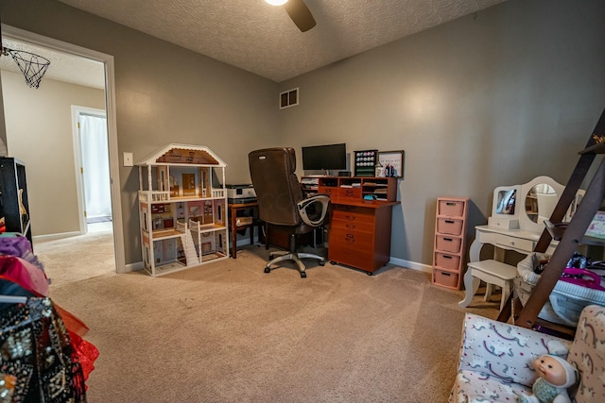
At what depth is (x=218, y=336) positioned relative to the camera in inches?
62.7

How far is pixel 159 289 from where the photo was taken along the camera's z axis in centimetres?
224

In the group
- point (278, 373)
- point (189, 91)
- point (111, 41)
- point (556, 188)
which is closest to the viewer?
point (278, 373)

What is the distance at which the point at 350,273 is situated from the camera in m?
2.61

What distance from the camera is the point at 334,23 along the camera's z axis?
7.82ft

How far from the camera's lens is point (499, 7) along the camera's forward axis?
83.4 inches

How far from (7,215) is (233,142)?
94.5 inches

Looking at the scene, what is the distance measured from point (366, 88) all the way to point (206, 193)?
88.8 inches

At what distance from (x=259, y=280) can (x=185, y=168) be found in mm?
1625

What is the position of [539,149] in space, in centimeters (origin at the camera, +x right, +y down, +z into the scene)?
(189, -42, 203)

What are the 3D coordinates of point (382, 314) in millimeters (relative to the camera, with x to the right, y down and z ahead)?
(580, 824, 1841)

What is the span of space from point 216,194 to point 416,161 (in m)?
2.26

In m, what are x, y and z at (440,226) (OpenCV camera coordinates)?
(1.26, 0.23, 2.32)

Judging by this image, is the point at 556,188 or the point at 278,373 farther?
the point at 556,188

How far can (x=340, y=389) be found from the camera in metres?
1.21

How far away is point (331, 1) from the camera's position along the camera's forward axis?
2.07 m

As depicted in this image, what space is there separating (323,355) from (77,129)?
492cm

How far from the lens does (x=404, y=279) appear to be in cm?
247

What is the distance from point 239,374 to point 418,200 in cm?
227

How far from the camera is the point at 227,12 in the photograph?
2229 millimetres

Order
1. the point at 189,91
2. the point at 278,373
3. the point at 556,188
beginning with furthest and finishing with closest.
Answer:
the point at 189,91
the point at 556,188
the point at 278,373

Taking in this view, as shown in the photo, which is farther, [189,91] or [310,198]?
[189,91]
